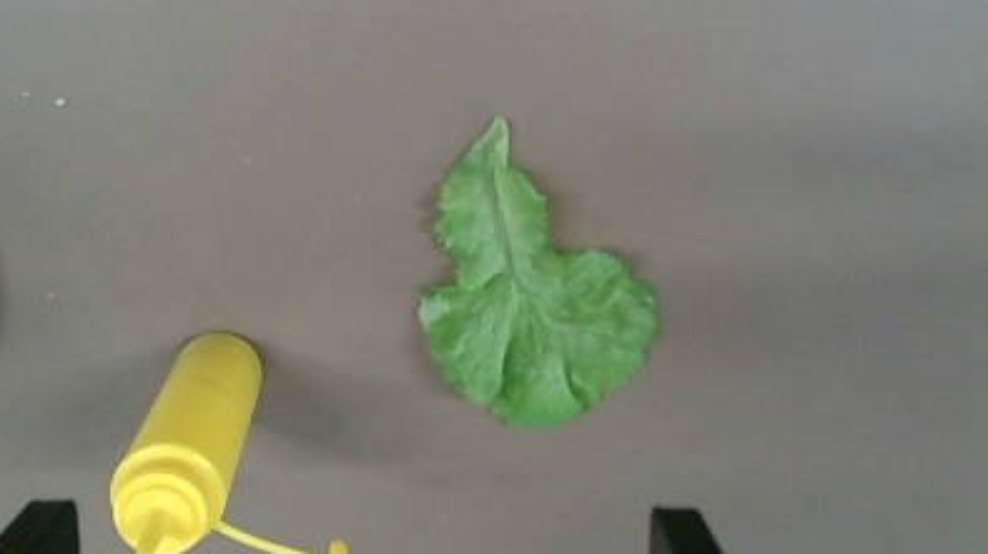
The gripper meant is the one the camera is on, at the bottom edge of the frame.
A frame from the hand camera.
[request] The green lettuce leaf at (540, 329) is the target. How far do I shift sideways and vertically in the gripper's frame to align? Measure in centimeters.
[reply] right by 7 cm / down by 6 cm
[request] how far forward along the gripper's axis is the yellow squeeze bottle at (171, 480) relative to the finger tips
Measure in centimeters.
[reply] 20 cm
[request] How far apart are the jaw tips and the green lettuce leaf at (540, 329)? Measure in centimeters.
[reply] 37 cm
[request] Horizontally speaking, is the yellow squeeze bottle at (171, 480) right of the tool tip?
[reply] no
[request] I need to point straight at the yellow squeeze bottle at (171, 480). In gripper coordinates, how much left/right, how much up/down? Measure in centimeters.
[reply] left by 9 cm / down by 8 cm
